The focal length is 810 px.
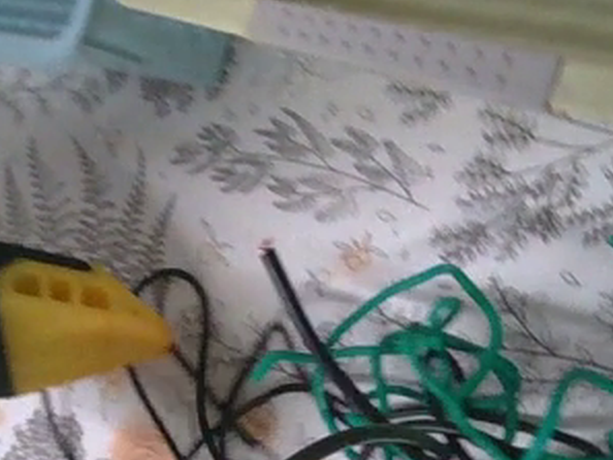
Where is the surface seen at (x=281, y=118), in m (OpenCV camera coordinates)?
(-0.010, -0.041, 0.299)

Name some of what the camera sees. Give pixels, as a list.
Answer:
- green cable (465,376)
- black cable (362,448)

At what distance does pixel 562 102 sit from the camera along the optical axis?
0.539 ft

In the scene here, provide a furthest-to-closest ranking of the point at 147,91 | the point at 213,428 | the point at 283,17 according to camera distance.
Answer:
the point at 147,91 → the point at 213,428 → the point at 283,17

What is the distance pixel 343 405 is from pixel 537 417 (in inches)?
2.36

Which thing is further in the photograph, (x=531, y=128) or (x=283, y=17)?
(x=531, y=128)

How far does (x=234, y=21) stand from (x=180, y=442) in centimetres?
16.9

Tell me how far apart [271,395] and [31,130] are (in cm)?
18.1

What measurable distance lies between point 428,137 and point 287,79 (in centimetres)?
6.1

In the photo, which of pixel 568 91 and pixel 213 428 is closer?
pixel 568 91

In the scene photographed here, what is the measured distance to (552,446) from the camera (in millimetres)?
236

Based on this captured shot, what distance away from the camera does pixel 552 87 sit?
16.5 cm

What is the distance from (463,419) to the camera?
23.2 cm

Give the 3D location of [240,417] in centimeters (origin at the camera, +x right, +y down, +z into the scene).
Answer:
(-2.5, 6.8, 29.3)

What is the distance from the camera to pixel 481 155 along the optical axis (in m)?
0.258

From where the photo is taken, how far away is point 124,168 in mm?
338

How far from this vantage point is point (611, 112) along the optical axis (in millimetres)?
159

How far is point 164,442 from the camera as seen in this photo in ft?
1.015
